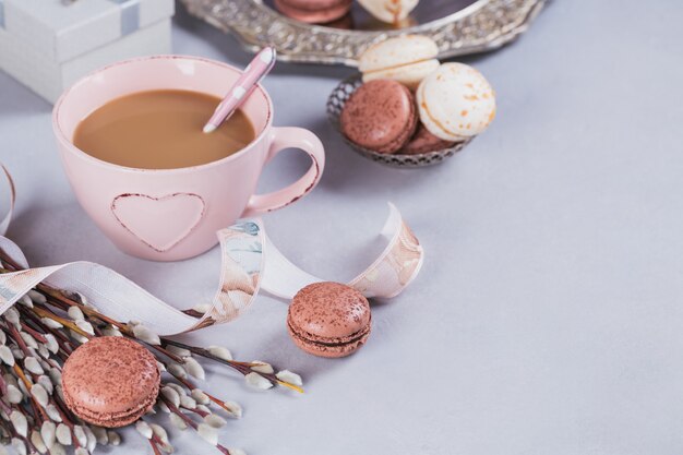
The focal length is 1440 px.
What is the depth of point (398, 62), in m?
0.836
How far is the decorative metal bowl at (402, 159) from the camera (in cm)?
82.0
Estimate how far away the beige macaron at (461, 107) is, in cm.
80.6
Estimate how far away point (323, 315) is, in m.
0.701
